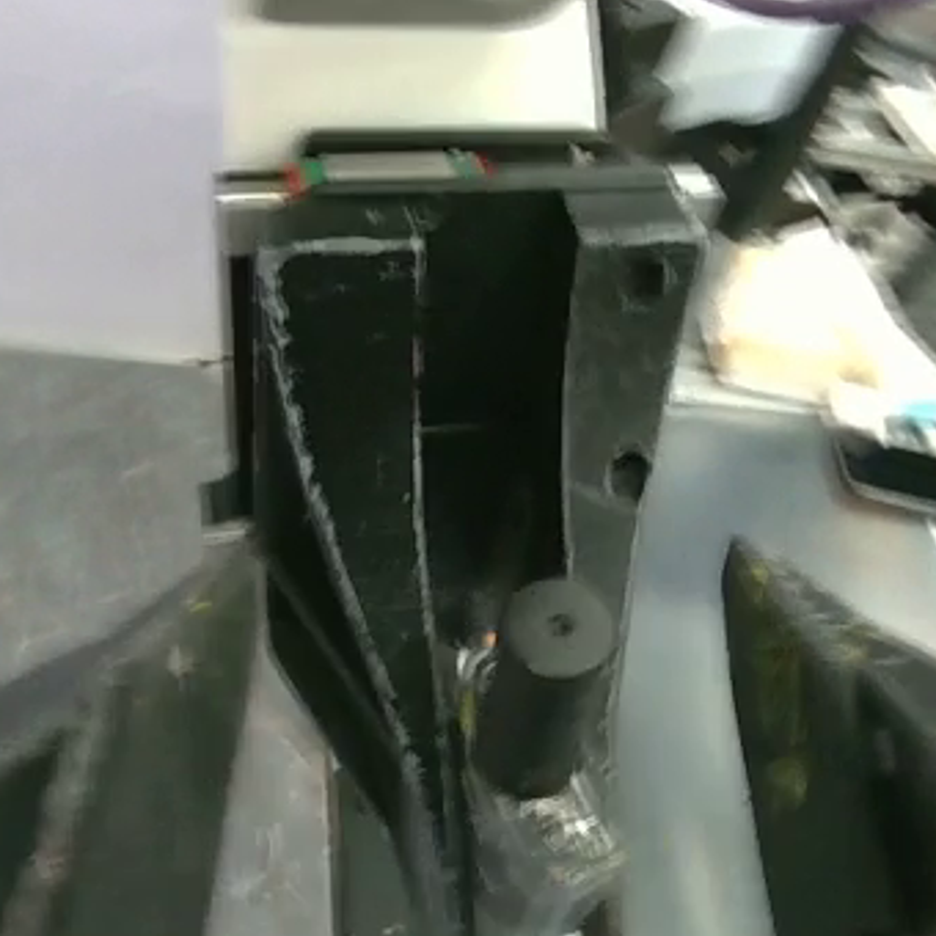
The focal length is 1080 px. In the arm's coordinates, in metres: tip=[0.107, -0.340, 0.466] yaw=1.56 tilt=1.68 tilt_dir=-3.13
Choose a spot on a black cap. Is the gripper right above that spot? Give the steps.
Black cap: at (557, 631)
Going straight down, the gripper lands at: (453, 670)
Error right in the image ≈ 0.006 m
Error up in the image ≈ -0.015 m, ignoring height (the point only appears above the landing spot because of the viewpoint)
Image right, in the arm's axes = (cos(yaw), sin(yaw)) = (cos(1.56), sin(1.56)) = (0.011, 1.000)
Image up, in the arm's axes = (-sin(yaw), cos(yaw)) = (-1.000, 0.011)
Move = error right · image right + error up · image up = 0.006 · (0.011, 1.000) + (-0.015) · (-1.000, 0.011) = (0.015, 0.006) m
Goal = tip + move = (0.107, -0.340) + (0.015, 0.006) = (0.122, -0.334) m
Length of the move = √(0.015² + 0.006²) = 0.016 m
Lined up (within 0.02 m)? 0.016 < 0.02, so yes
